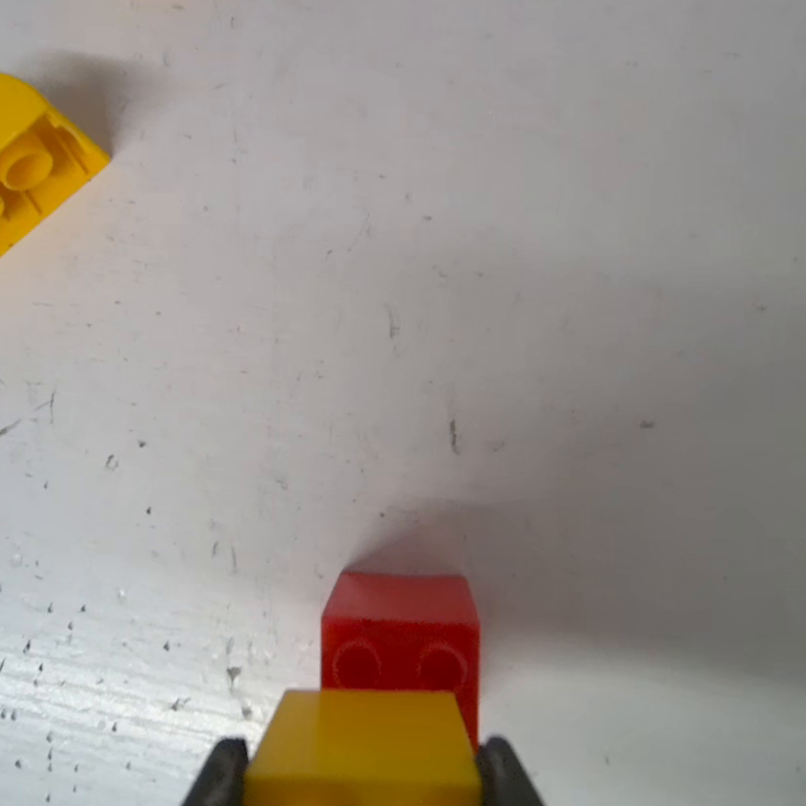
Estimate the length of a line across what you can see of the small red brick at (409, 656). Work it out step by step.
True span: about 3.1 cm
Endpoints: (321, 653), (479, 660)
Span in the image = sqrt((479 - 321)^2 + (660 - 653)^2) = 158 px
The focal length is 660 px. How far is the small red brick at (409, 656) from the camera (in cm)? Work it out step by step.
Distance from the camera = focal length * true span / span in the image = 660 * 3.1 / 158 = 12.9 cm
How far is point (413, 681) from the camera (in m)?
0.13
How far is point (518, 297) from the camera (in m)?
0.17
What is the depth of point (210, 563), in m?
0.17
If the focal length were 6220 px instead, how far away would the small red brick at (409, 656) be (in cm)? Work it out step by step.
Distance from the camera = focal length * true span / span in the image = 6220 * 3.1 / 158 = 122.0 cm
